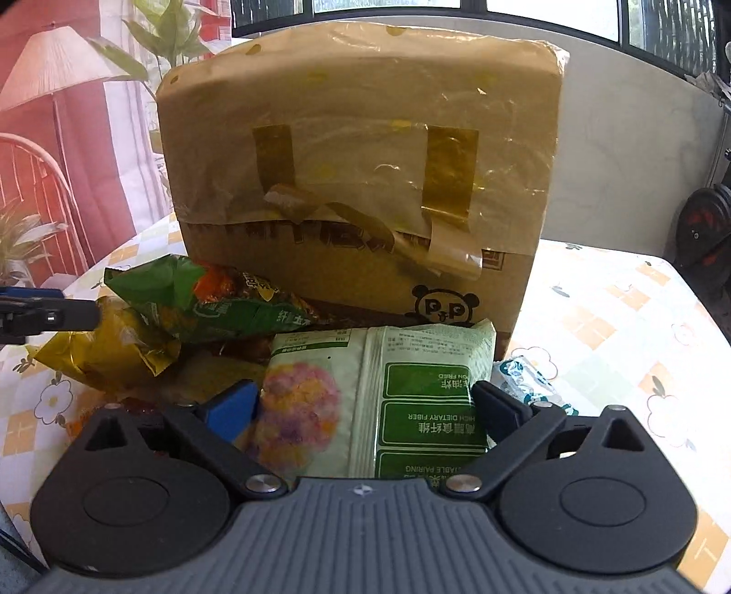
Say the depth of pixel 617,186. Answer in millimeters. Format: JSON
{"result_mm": 1168}
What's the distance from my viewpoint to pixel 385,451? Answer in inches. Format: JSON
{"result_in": 4.2}
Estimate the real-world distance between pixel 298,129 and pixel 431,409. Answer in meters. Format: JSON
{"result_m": 0.172}
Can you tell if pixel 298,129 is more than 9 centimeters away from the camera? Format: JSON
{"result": true}
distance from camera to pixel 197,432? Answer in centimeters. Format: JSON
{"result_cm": 7.3}
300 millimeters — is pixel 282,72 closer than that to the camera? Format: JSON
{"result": true}
